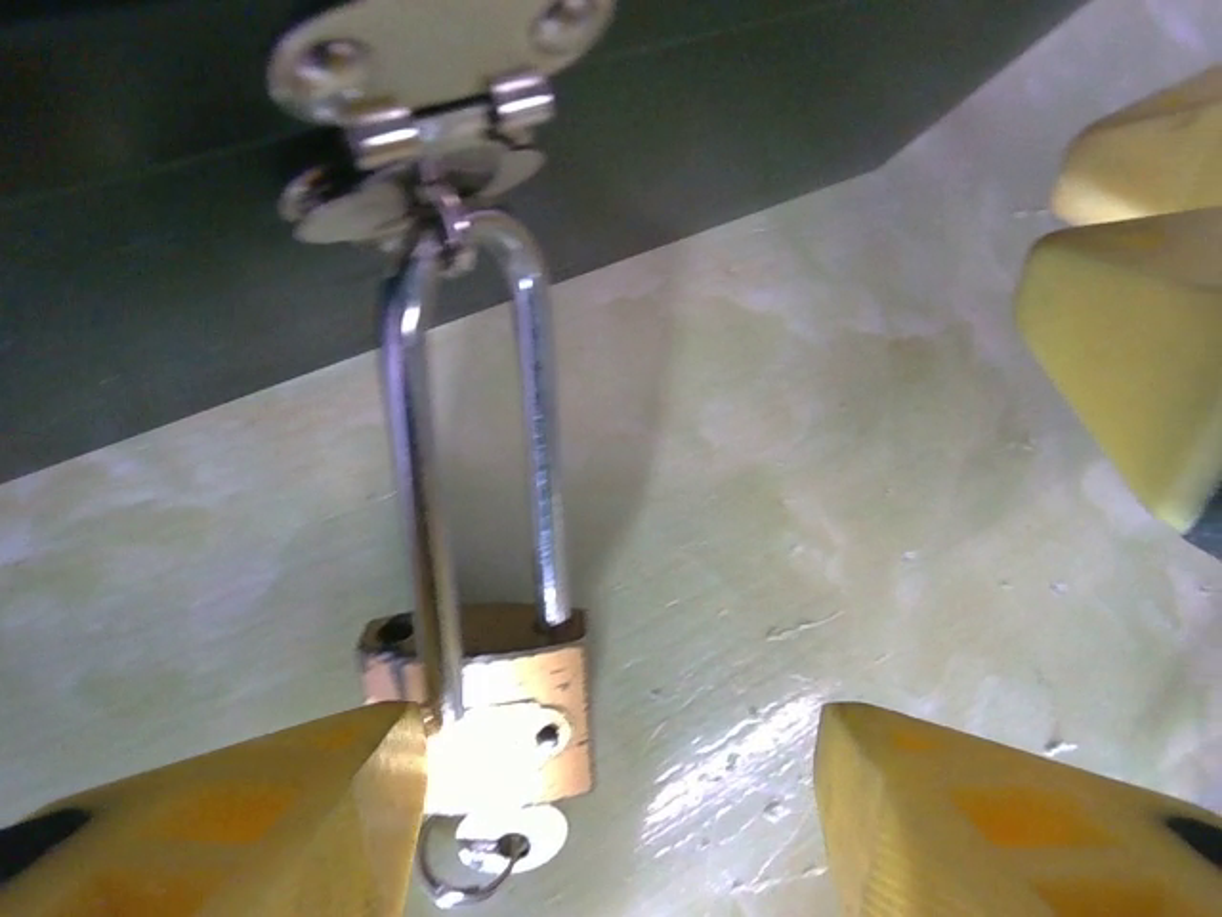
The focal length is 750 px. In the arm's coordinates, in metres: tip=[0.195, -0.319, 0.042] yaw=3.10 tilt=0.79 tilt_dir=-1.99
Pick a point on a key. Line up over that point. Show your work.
Key: at (501, 843)
Going straight down, the gripper lands at: (597, 686)
Gap right in the image ≈ -0.010 m
Gap up in the image ≈ -0.022 m
Image right, in the arm's axes = (cos(yaw), sin(yaw)) = (cos(3.10), sin(3.10)) = (-0.999, 0.042)
Image up, in the arm's axes = (-sin(yaw), cos(yaw)) = (-0.042, -0.999)
Move = gap right × image right + gap up × image up = -0.010 × (-0.999, 0.042) + (-0.022) × (-0.042, -0.999) = (0.011, 0.022) m
New position = tip + move = (0.195, -0.319) + (0.011, 0.022) = (0.206, -0.297) m
Length of the move = √(0.011² + 0.022²) = 0.025 m
Already lined up (within 0.02 m)? 0.025 ≥ 0.02, so no
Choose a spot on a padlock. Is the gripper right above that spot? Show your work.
Padlock: at (501, 717)
Going straight down, the gripper lands at: (597, 686)
Gap right in the image ≈ -0.013 m
Gap up in the image ≈ -0.004 m
Image right, in the arm's axes = (cos(yaw), sin(yaw)) = (cos(3.10), sin(3.10)) = (-0.999, 0.042)
Image up, in the arm's axes = (-sin(yaw), cos(yaw)) = (-0.042, -0.999)
Move = gap right × image right + gap up × image up = -0.013 × (-0.999, 0.042) + (-0.004) × (-0.042, -0.999) = (0.013, 0.003) m
New position = tip + move = (0.195, -0.319) + (0.013, 0.003) = (0.208, -0.316) m
Length of the move = √(0.013² + 0.003²) = 0.013 m
Lined up (within 0.02 m)? 0.013 < 0.02, so yes
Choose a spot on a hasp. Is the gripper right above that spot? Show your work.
Hasp: at (428, 85)
Going straight down, the gripper lands at: (597, 686)
Gap right in the image ≈ -0.031 m
Gap up in the image ≈ 0.051 m
Image right, in the arm's axes = (cos(yaw), sin(yaw)) = (cos(3.10), sin(3.10)) = (-0.999, 0.042)
Image up, in the arm's axes = (-sin(yaw), cos(yaw)) = (-0.042, -0.999)
Move = gap right × image right + gap up × image up = -0.031 × (-0.999, 0.042) + 0.051 × (-0.042, -0.999) = (0.029, -0.052) m
New position = tip + move = (0.195, -0.319) + (0.029, -0.052) = (0.224, -0.371) m
Length of the move = √(0.029² + (-0.052)²) = 0.060 m
Lined up (within 0.02 m)? 0.060 ≥ 0.02, so no
